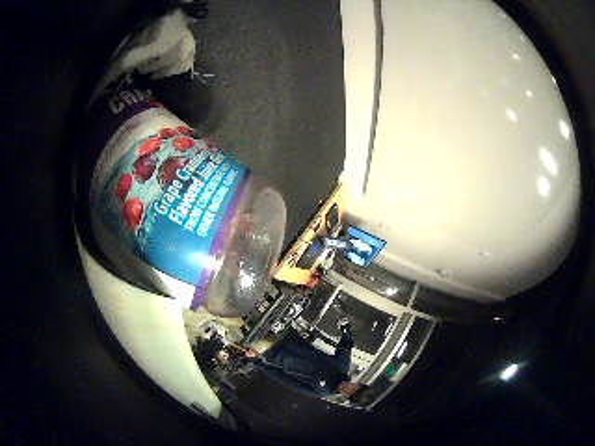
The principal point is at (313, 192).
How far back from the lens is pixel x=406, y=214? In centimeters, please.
Estimated at 95.8 cm.
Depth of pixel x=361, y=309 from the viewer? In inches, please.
Somewhere near 98.8 in.
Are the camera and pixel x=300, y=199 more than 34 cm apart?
yes
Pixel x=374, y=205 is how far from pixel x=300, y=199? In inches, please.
Roughly 28.3 in.
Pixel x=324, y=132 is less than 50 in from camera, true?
yes
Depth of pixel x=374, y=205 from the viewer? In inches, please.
I'd say 42.7 in.
